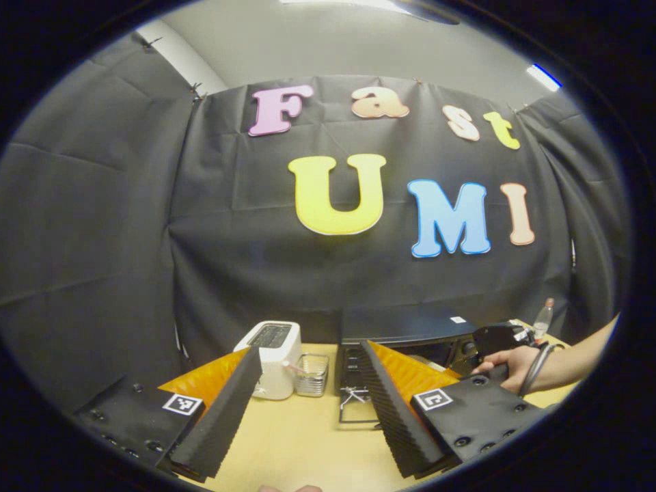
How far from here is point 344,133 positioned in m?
0.744

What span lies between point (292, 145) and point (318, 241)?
0.431 m

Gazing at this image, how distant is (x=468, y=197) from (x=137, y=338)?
4.277 ft

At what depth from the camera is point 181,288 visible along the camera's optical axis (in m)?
0.687

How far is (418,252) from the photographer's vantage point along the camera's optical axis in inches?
28.72

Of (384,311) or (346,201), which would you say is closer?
(384,311)

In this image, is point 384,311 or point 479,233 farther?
point 479,233

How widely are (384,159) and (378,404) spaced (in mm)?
813

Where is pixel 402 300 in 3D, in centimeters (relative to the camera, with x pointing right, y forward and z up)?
(27.1, 73.4, -21.8)

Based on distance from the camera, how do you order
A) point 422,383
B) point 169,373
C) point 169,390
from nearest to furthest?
point 169,390, point 422,383, point 169,373

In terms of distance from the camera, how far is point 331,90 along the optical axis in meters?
0.750

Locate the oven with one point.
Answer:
(406, 335)

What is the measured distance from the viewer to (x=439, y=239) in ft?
2.382

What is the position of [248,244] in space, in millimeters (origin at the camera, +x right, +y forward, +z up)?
(-280, 734, 8)

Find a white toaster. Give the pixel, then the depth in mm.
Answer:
(275,349), 438 mm

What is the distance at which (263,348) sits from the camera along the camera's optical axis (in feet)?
1.433

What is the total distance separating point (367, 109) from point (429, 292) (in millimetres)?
860

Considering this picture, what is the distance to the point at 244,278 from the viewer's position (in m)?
0.737

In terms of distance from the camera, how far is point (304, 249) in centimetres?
73.7

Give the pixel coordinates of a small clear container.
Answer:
[313, 375]
